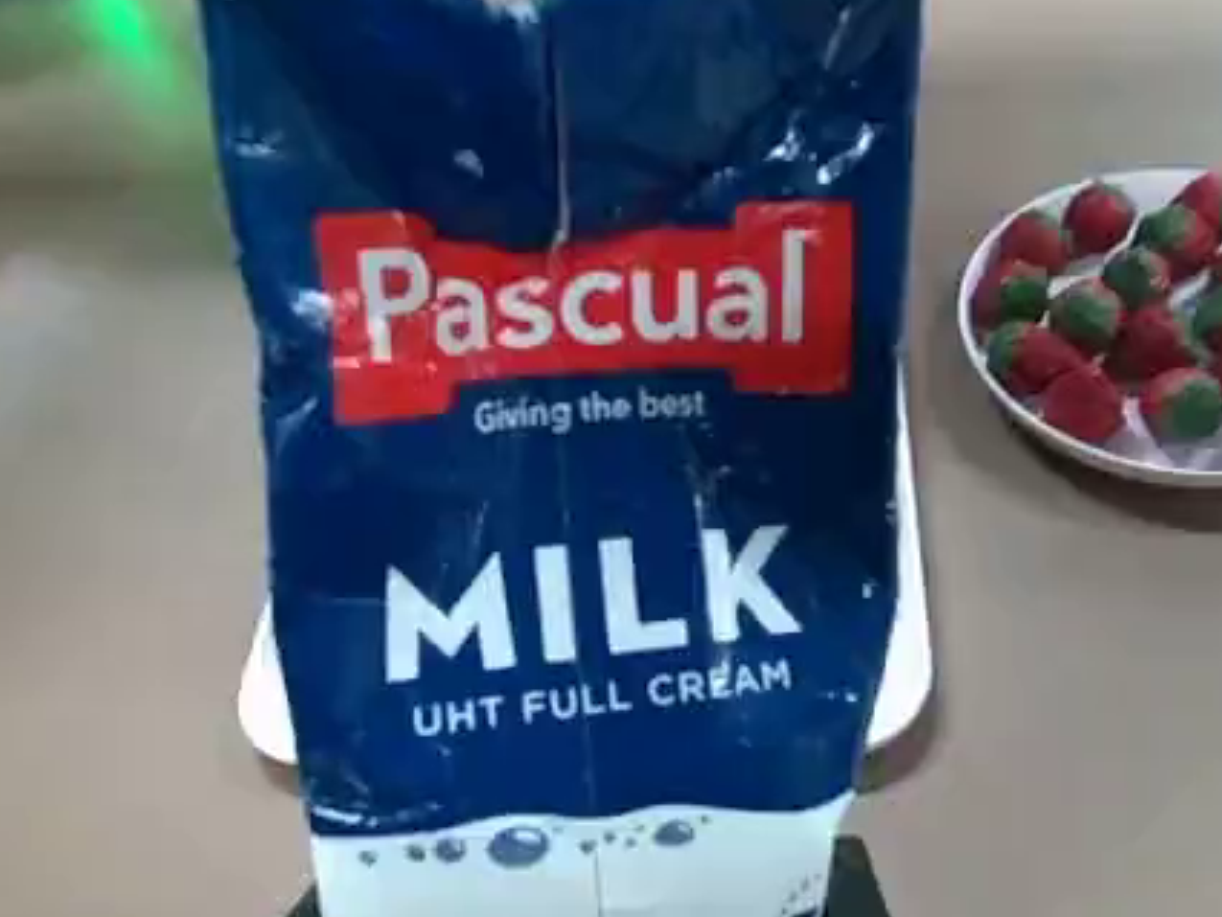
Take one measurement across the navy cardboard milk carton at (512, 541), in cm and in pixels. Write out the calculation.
True size ≈ 5.5 cm
Edges: (272, 539), (893, 545)
Size in the image = √((893 - 272)² + (545 - 539)²) = 621 px
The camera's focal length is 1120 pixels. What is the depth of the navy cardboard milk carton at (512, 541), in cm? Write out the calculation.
Depth = focal length × true size / size in the image = 1120 × 5.5 / 621 = 9.9 cm
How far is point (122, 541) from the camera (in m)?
0.509
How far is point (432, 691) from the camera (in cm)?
10.1
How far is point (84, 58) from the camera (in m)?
0.814
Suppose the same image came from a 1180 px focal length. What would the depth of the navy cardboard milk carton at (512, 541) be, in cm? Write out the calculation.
Depth = focal length × true size / size in the image = 1180 × 5.5 / 621 = 10.5 cm
